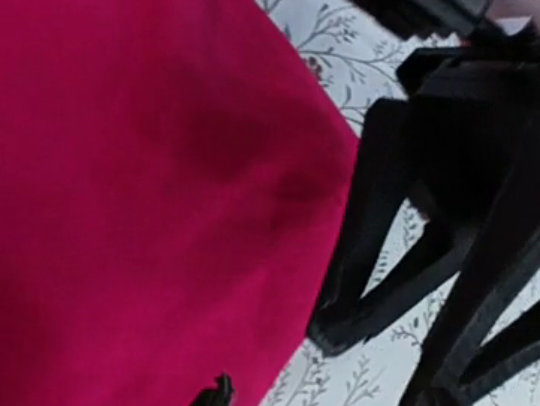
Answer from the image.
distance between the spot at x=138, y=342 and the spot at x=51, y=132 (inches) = 3.0
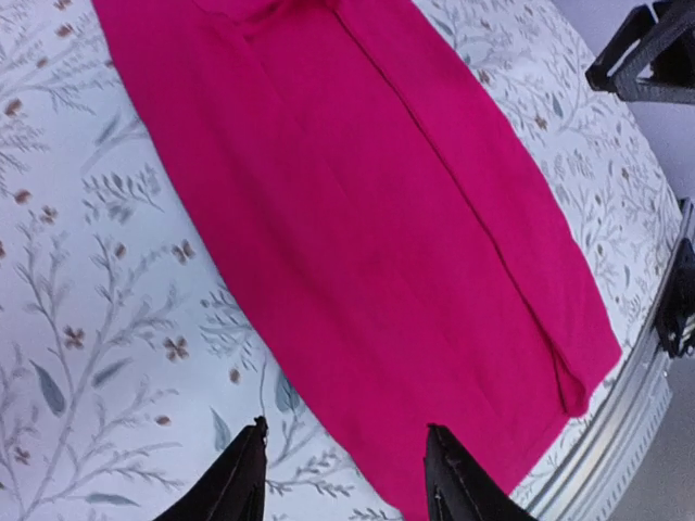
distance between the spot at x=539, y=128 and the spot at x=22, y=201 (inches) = 16.9
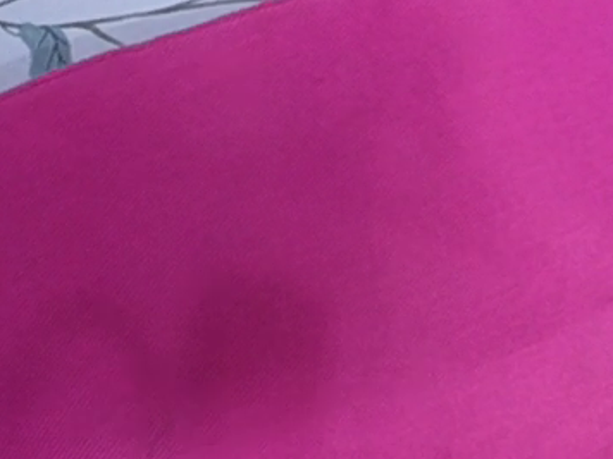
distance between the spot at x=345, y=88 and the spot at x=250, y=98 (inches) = 1.0
